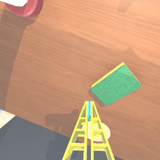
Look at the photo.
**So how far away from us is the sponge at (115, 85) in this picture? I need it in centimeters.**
~20.1 cm.

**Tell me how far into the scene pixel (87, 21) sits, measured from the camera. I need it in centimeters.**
~18.8 cm.

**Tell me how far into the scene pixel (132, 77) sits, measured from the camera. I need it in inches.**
~7.2 in.

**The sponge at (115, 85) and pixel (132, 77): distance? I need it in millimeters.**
~39 mm.

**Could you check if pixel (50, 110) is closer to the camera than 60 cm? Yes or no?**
Yes.

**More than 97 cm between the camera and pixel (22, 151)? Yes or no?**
No.

